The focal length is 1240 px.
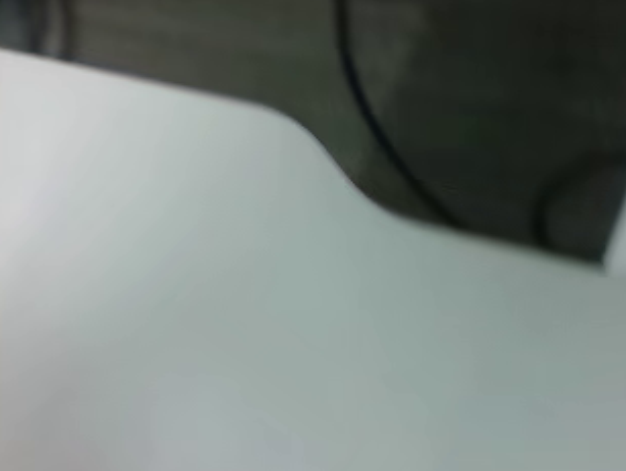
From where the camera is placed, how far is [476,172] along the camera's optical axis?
1.16m

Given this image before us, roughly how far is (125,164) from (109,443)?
0.277 feet

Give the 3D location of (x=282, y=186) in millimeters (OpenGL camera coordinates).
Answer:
(-9, 14, -346)

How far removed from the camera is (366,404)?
314 millimetres

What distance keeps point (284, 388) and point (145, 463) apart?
43 mm

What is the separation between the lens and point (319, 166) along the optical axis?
1.129ft

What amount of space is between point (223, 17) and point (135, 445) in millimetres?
1021

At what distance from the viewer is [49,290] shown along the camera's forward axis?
0.36 m

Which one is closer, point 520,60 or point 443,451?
point 443,451

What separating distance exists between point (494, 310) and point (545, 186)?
2.735ft

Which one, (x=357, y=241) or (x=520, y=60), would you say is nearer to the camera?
(x=357, y=241)

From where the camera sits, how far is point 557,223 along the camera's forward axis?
3.654 feet

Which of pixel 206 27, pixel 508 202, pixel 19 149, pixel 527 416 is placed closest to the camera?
pixel 527 416

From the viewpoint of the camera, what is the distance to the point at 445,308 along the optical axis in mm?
315

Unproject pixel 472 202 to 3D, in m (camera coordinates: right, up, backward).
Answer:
(0.148, 0.030, -1.157)

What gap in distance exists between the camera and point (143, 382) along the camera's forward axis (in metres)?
0.34

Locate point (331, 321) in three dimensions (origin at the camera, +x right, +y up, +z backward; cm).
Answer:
(0.5, -2.3, -32.6)

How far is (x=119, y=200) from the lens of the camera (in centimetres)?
36.5

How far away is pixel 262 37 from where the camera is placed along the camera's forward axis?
4.220 ft

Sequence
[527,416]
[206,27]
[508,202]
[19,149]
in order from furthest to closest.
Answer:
[206,27], [508,202], [19,149], [527,416]

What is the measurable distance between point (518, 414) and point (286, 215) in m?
0.09

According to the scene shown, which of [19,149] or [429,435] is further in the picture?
[19,149]

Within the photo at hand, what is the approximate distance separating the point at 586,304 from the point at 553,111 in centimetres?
86.6
